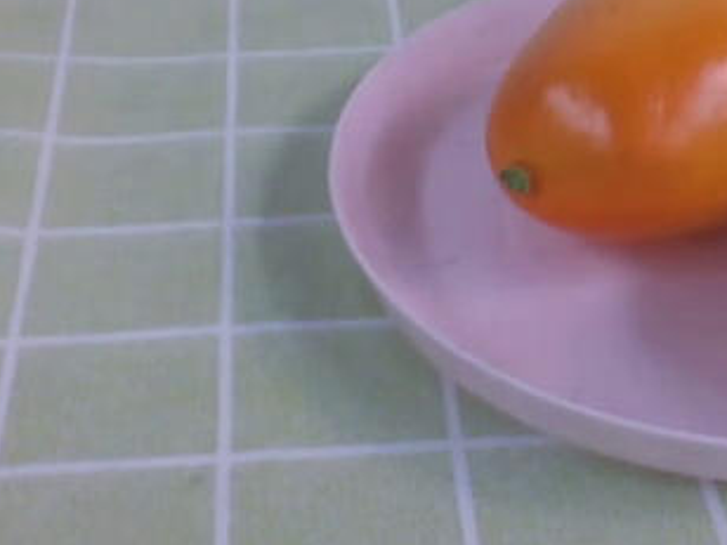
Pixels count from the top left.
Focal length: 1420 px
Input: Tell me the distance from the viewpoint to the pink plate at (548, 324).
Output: 31.5 cm
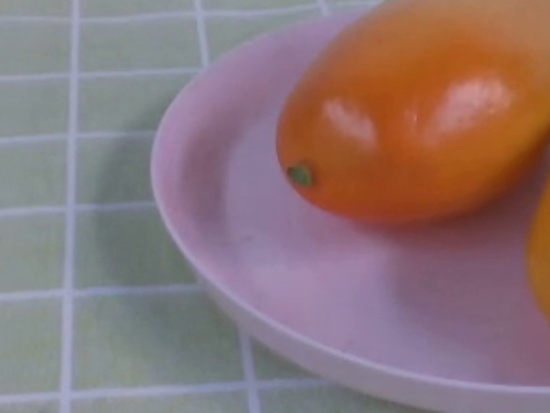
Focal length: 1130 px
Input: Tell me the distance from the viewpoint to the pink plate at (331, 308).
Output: 31.0 cm
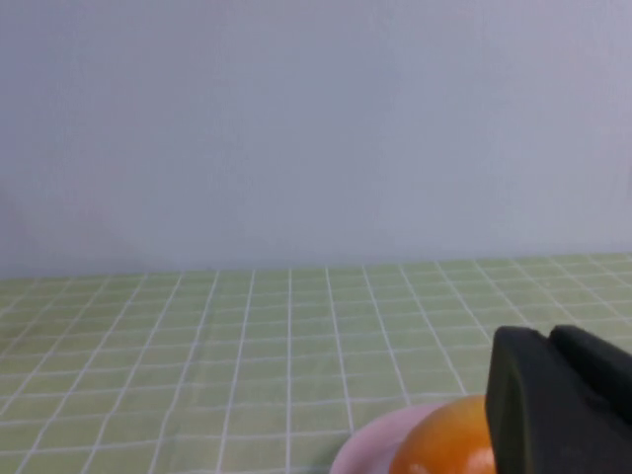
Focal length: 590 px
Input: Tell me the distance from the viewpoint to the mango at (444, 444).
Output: 33.7 cm
